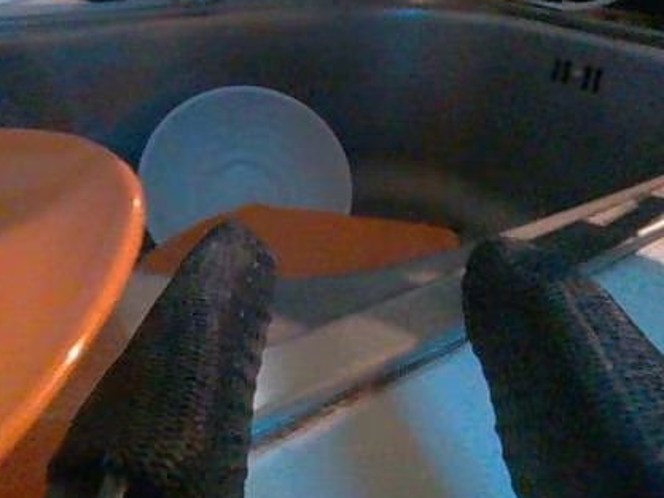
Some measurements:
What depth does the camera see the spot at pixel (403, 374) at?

Approximately 13.2 cm

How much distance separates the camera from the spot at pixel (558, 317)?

Approximately 7.5 cm

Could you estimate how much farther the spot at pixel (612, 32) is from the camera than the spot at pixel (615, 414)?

Approximately 47.3 cm

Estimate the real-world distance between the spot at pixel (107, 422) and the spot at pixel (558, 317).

Approximately 5.0 cm

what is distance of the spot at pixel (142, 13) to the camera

Approximately 50.9 cm

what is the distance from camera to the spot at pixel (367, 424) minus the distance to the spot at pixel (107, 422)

Approximately 6.5 cm

